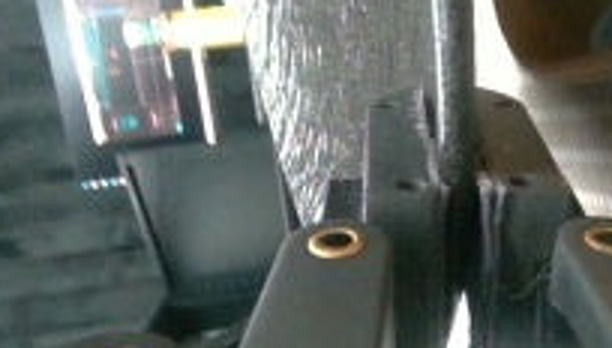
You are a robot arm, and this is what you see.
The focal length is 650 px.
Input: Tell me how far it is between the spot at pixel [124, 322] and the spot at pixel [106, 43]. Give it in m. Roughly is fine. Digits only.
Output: 0.9
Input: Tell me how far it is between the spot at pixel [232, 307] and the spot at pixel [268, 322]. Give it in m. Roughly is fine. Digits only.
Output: 2.0
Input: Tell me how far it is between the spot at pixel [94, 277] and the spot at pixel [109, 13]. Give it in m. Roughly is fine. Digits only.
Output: 0.8
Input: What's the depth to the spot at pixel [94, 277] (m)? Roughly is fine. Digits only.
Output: 2.1
